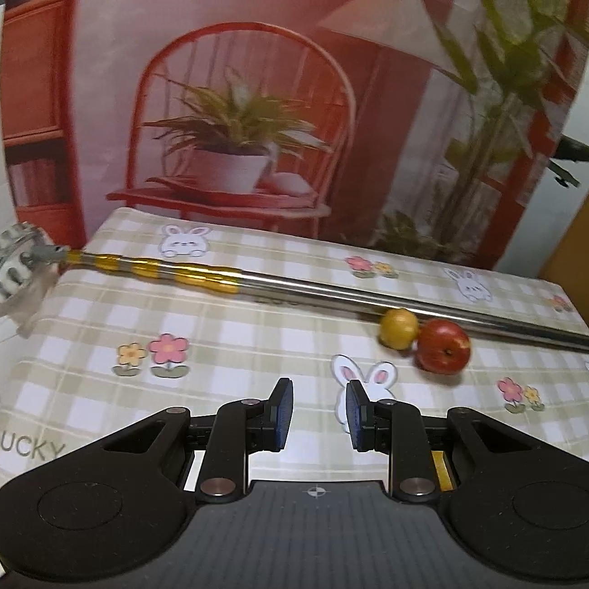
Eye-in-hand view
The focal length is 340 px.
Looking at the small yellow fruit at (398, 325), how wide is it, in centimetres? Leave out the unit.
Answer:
4.4
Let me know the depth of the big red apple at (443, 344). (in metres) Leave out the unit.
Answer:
0.342
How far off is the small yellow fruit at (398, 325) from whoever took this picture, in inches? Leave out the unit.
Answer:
14.6
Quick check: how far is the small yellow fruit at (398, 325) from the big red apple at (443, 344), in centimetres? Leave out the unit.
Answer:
5.6
